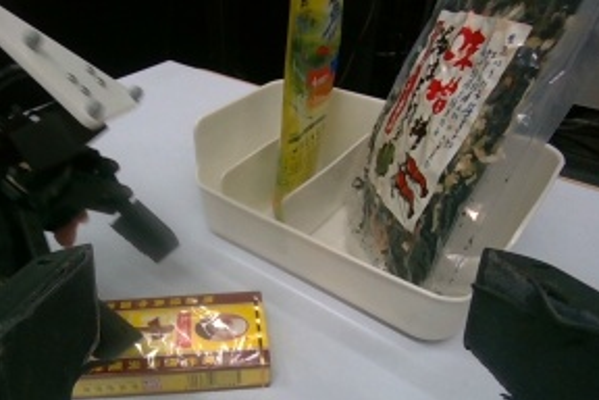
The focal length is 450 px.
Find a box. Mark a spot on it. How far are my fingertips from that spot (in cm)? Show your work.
Where the fingertips would meet: at (271, 284), depth ≈ 11.2 cm
Box: at (202, 351), depth ≈ 26.6 cm
Forward = object depth - fingertip depth = 26.6 - 11.2 = 15.4 cm
Right of the fingertips ≈ -2.8 cm
Down from the fingertips ≈ 5.1 cm
Straight-line distance = √(forward² + right² + down²) = √(15.4² + (-2.8)² + 5.1²) = 16.5 cm
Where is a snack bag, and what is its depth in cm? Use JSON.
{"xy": [502, 61], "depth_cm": 22.6}
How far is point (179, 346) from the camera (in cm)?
26.9
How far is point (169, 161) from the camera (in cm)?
48.8
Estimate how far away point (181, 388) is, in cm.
26.8
